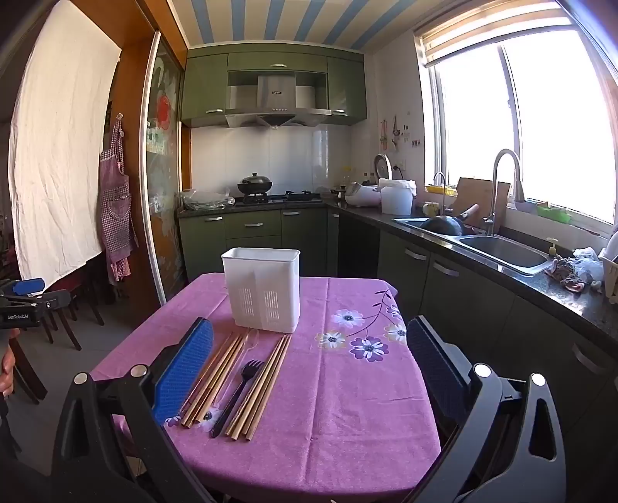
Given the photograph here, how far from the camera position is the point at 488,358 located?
0.53 meters

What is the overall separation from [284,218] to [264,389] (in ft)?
5.67

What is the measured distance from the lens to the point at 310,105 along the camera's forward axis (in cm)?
217.4

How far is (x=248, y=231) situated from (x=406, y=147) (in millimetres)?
1465

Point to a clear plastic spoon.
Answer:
(251, 343)

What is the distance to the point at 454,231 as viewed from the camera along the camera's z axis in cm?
94.8

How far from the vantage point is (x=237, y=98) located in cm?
198.4

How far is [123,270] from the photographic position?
1222mm

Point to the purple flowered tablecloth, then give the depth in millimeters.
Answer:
(347, 406), 286 millimeters

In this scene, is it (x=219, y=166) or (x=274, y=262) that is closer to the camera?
(x=274, y=262)

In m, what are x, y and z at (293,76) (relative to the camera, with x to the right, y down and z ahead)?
(-0.129, -1.699, 1.805)

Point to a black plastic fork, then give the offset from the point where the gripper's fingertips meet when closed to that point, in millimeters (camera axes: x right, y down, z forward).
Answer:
[237,390], offset (-106, 169, 180)

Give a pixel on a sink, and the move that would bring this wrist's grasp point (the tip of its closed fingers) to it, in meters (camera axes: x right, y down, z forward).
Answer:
(501, 248), offset (0.891, -0.069, 0.690)

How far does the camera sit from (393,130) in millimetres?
1750

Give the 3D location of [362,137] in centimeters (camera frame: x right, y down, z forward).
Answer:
(56.4, -120.5, 217.9)

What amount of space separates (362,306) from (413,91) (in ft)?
5.78

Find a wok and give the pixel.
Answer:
[252,183]

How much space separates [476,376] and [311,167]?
2.56 meters

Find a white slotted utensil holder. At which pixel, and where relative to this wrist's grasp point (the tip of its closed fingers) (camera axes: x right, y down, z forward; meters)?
(263, 288), offset (-0.081, 0.025, 0.301)

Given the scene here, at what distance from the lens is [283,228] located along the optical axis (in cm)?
199.1

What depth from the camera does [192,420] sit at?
24.3 centimetres

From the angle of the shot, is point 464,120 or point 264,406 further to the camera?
point 464,120

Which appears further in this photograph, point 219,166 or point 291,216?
point 219,166
